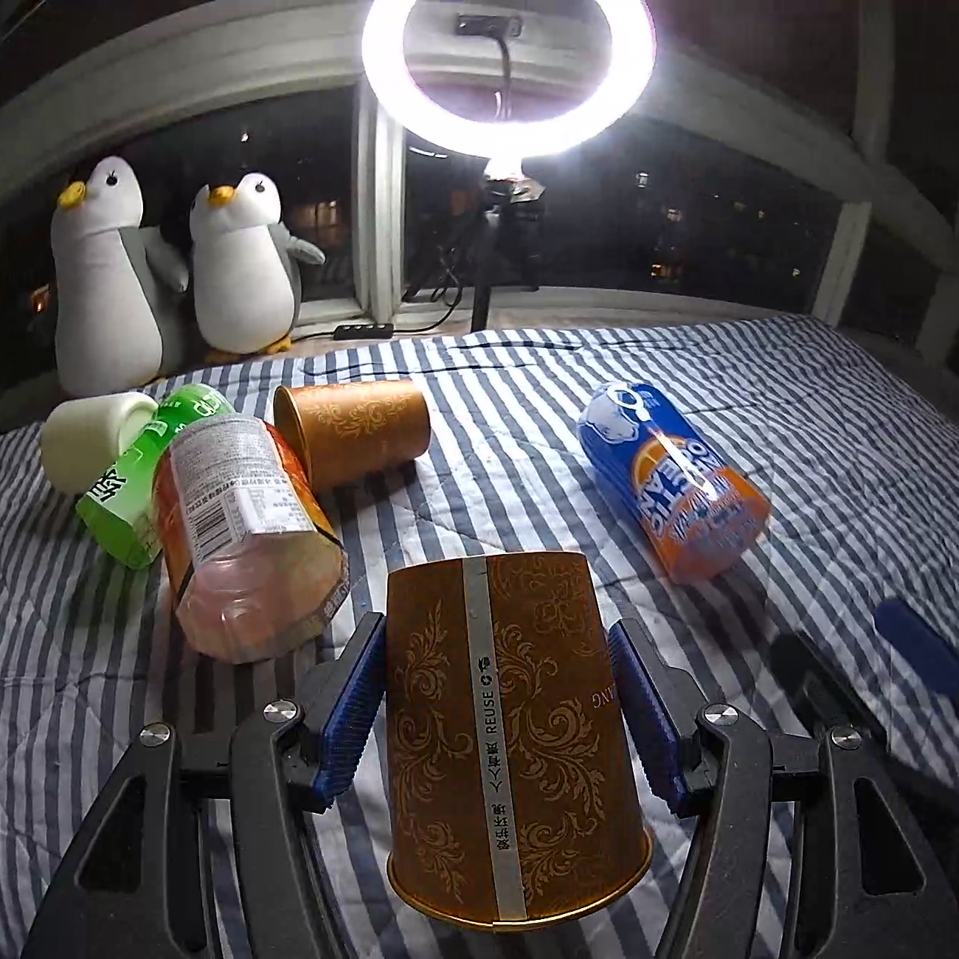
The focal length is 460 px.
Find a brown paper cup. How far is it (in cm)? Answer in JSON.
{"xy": [349, 431], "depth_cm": 23.7}
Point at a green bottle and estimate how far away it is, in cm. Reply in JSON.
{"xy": [115, 507], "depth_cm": 17.6}
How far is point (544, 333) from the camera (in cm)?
45.9
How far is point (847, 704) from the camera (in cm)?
9.1
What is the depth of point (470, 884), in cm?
7.0
